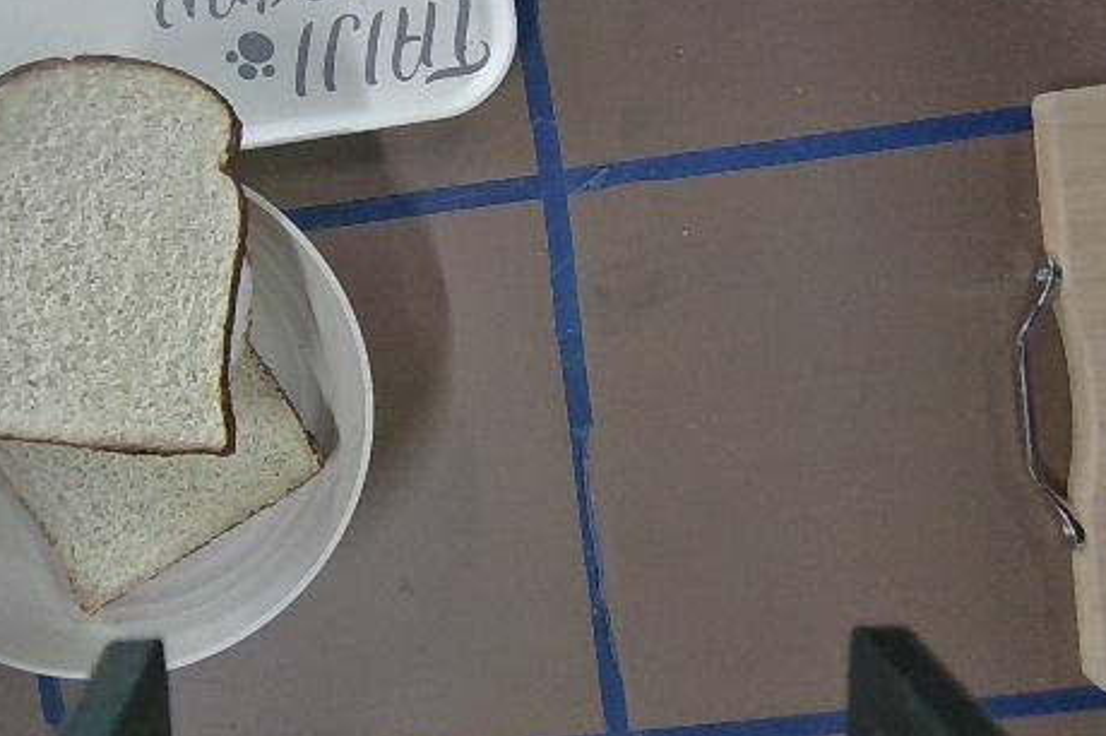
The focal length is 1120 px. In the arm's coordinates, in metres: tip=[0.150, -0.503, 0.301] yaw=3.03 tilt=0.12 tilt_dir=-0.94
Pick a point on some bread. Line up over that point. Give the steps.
Bread: at (90, 244)
Going straight down, the gripper lands at: (510, 375)
Error right in the picture ≈ -0.140 m
Error up in the picture ≈ 0.059 m
Picture right, in the arm's axes = (cos(yaw), sin(yaw)) = (cos(3.03), sin(3.03)) = (-0.994, 0.111)
Picture up, in the arm's axes = (-sin(yaw), cos(yaw)) = (-0.111, -0.994)
Move = error right * picture right + error up * picture up = -0.140 * (-0.994, 0.111) + 0.059 * (-0.111, -0.994) = (0.133, -0.074) m
New position = tip + move = (0.150, -0.503) + (0.133, -0.074) = (0.283, -0.577) m
Distance to move = sqrt(0.133^2 + (-0.074)^2) = 0.152 m
Lined up already (within 0.02 m)? 0.152 >= 0.02, so no
